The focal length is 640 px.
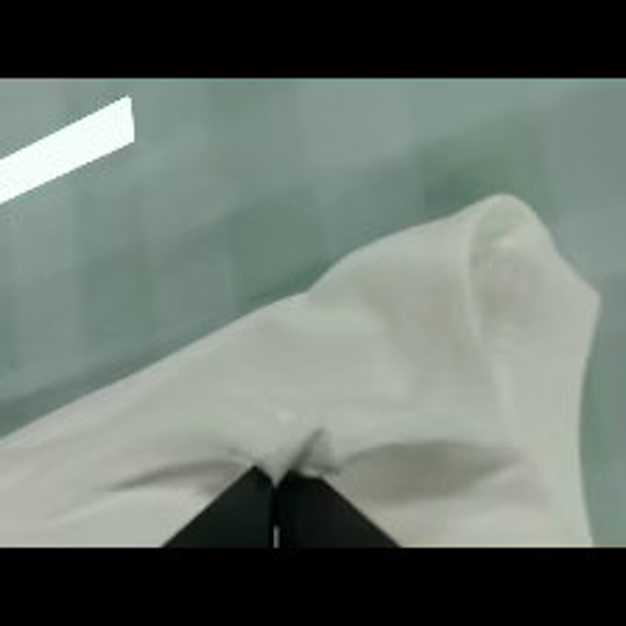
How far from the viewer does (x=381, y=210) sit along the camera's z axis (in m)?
0.219

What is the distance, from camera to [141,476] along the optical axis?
25.3cm

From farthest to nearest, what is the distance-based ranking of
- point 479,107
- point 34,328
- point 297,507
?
point 34,328, point 479,107, point 297,507

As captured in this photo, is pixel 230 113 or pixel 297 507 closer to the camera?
pixel 297 507

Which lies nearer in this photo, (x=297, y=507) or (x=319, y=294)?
(x=297, y=507)

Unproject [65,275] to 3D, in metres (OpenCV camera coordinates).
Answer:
(-0.090, -0.032, 0.281)

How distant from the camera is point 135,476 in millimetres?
253

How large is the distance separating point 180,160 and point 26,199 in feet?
0.278

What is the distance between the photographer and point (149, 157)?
0.865 ft

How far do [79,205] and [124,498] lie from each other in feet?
0.417

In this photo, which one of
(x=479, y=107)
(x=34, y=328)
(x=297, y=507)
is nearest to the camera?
(x=297, y=507)

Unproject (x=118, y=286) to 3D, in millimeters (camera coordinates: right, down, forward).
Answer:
(-64, -26, 267)

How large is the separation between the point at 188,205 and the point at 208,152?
22 millimetres

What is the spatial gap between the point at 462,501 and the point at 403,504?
0.061ft

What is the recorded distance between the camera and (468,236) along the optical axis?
8.00 inches

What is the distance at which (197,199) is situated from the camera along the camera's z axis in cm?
25.2

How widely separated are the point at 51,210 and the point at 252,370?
0.126m

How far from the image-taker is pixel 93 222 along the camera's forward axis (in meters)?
0.275

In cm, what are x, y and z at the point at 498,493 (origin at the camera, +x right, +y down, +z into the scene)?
(7.1, 4.5, 20.0)

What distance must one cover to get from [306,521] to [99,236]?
175mm

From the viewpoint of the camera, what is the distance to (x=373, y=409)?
21.6 cm

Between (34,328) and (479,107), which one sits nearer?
(479,107)

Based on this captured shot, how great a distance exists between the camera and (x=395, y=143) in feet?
0.715
